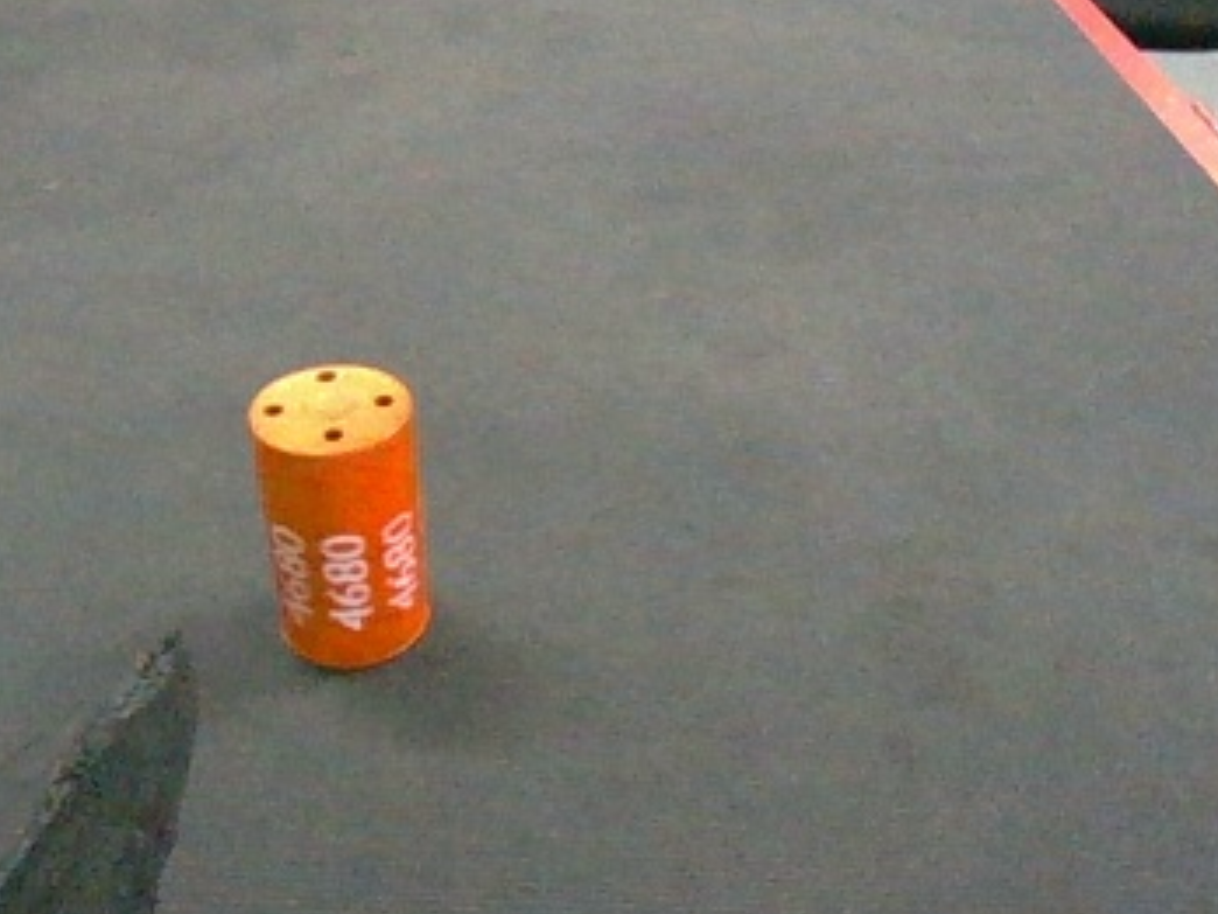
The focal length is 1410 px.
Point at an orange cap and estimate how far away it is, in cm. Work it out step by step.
Location: (341, 516)
Opposite edges: (325, 364), (359, 670)
Size in the image = sqrt((359 - 325)^2 + (670 - 364)^2) = 308 px
Real size ≈ 9.1 cm
Depth = focal length * real size / size in the image = 1410 * 9.1 / 308 = 41.7 cm
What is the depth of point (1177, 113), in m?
0.86
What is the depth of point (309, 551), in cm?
39.3
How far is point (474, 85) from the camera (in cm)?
88.0
